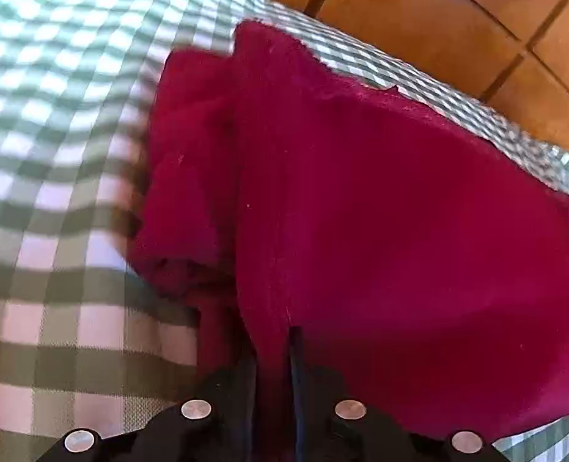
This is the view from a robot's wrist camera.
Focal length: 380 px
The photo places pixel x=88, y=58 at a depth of 200 mm.
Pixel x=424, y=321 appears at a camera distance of 158 mm.
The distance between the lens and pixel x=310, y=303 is 143 mm.
